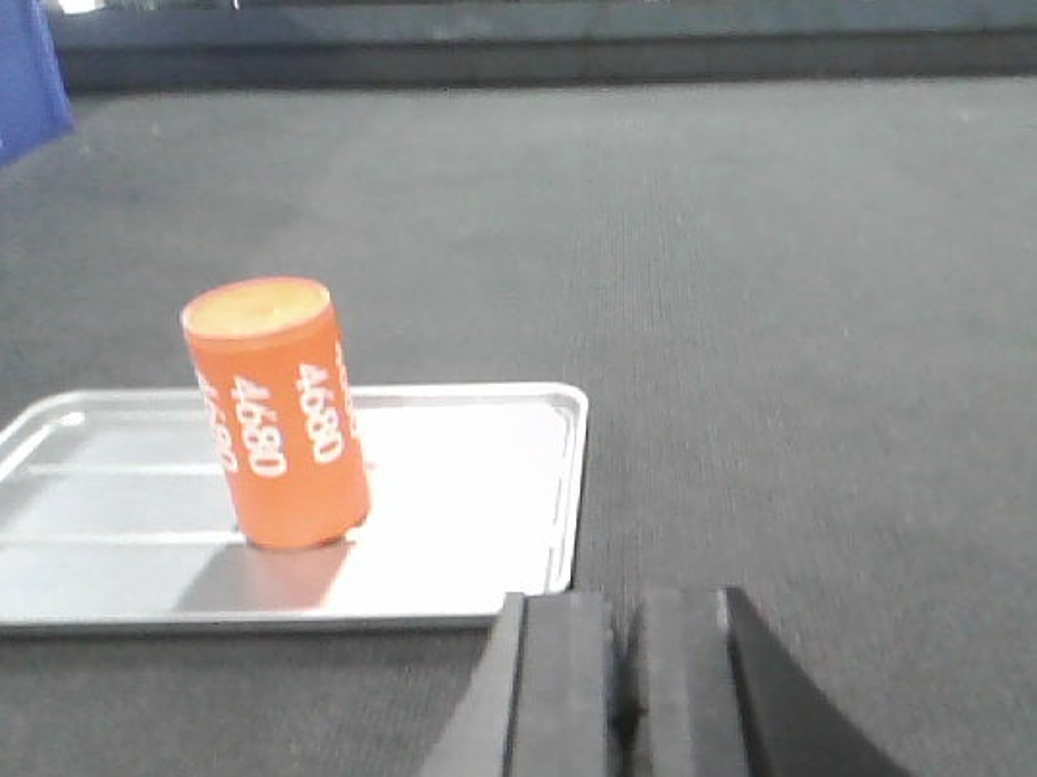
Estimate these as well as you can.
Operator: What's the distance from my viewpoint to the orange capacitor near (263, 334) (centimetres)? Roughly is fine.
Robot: 30 cm
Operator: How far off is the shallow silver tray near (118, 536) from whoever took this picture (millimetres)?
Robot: 341 mm
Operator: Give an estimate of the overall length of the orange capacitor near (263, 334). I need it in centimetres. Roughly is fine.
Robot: 9 cm
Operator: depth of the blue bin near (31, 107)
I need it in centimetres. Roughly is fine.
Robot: 79 cm
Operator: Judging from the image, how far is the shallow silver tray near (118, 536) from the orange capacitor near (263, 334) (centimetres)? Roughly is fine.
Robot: 10 cm
